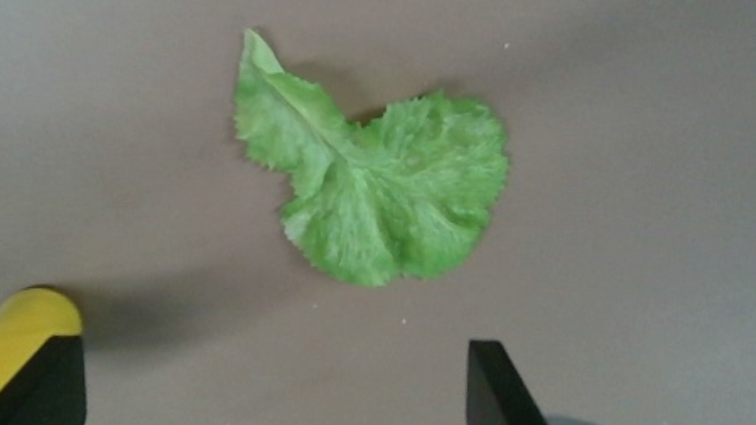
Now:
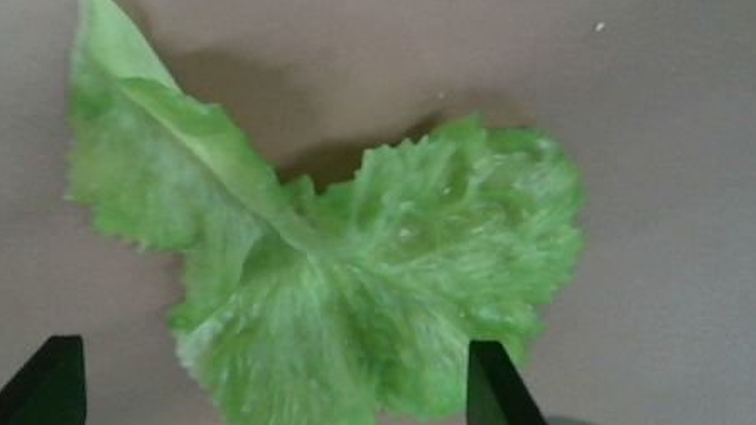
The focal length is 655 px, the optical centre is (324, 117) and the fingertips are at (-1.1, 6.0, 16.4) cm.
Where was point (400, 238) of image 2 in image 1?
[407, 164]
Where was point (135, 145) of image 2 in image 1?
[269, 112]
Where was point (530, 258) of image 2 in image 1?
[479, 172]
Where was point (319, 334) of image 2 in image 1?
[365, 215]
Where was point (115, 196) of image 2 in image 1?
[258, 138]
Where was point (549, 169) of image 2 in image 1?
[484, 121]
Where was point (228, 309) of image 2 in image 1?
[314, 206]
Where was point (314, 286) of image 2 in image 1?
[362, 188]
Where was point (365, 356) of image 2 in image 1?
[390, 235]
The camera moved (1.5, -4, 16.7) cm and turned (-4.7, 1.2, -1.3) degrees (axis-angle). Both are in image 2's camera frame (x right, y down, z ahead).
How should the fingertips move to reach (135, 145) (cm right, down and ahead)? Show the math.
Same point in image 1: (269, 112)
Lens distortion: small
With the camera's turn undone = (269, 112) rotated by (4.7, -1.2, 1.3) degrees = (256, 57)
Disparity in x = 256 - 135 = 121 px
Pixels from centre = 256 - 324 = -68 px
Depth = (focal length * move right - pixels from centre * move ahead) / disparity = (655 * 1.5 - (-68) * 16.7) / 121 = (982.5 - (-1135.6)) / 121 = 2118.1 / 121 = 17.5 cm
Right of the camera = (x - centre x) * depth / focal length = (135 - 324) * 17.5 / 655 = -5.0 cm
Down from the camera = (y - centre y) * depth / focal length = (145 - 117) * 17.5 / 655 = 0.7 cm
From the fingertips = (right, down, depth) - fingertips = (-5.0, 0.7, 17.5) - (-1.1, 6.0, 16.4) = (-3.9, -5.3, 1.1) cm
Between the fingers? no
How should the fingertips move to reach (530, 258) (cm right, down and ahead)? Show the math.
Same point in image 1: (479, 172)
Lens distortion: small
With the camera's turn undone = (479, 172) rotated by (4.7, -1.2, 1.3) degrees = (463, 121)
Disparity in y = 121 - 258 = -137 px
Pixels from centre = 121 - 117 = 4 px
Depth = (focal length * move down - pixels from centre * move ahead) / disparity = (655 * (-4) - 4 * 16.7) / (-137) = (-2620 - 66.8) / (-137) = -2686.8 / (-137) = 19.6 cm
Right of the camera = (x - centre x) * depth / focal length = (530 - 324) * 19.6 / 655 = 6.2 cm
Down from the camera = (y - centre y) * depth / focal length = (258 - 117) * 19.6 / 655 = 4.2 cm
From the fingertips = (right, down, depth) - fingertips = (6.2, 4.2, 19.6) - (-1.1, 6.0, 16.4) = (7.3, -1.8, 3.2) cm
Between the fingers? no
